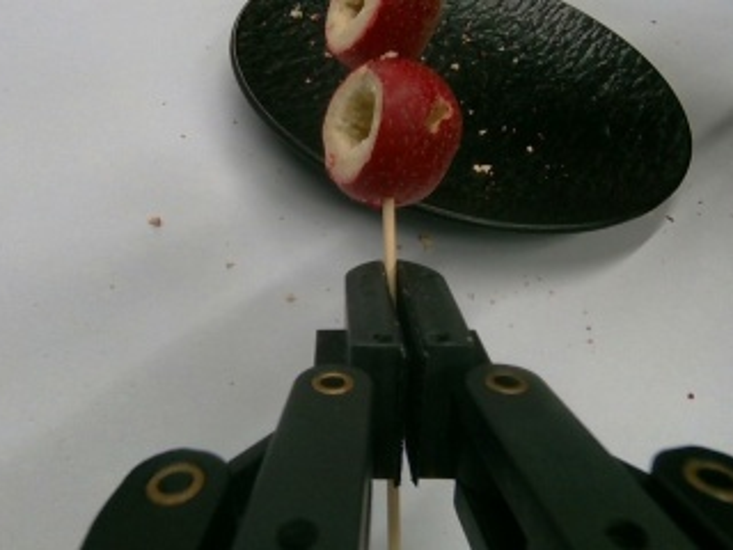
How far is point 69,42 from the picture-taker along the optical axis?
0.225m

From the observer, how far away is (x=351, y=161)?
3.81 inches

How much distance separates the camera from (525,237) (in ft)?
0.654

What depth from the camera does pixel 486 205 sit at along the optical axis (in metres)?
0.178

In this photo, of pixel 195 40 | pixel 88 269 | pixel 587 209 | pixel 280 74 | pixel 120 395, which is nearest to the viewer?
pixel 120 395

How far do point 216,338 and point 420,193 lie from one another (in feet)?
0.271

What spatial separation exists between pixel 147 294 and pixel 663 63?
0.330m

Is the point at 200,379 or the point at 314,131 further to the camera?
the point at 314,131

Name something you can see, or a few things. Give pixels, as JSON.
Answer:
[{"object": "wooden skewer", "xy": [385, 237]}]

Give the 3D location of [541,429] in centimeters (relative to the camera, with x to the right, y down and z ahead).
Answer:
(2.1, 1.9, 6.2)

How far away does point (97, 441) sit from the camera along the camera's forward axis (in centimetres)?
12.5

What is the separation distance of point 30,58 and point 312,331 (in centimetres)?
18.5

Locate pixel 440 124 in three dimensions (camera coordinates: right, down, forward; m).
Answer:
(0.014, -0.028, 0.093)

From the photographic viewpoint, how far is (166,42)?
0.238 metres

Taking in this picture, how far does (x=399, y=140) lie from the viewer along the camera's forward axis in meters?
0.091

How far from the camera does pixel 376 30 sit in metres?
0.104

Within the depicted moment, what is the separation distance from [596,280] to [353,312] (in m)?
0.138

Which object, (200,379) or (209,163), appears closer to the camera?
(200,379)
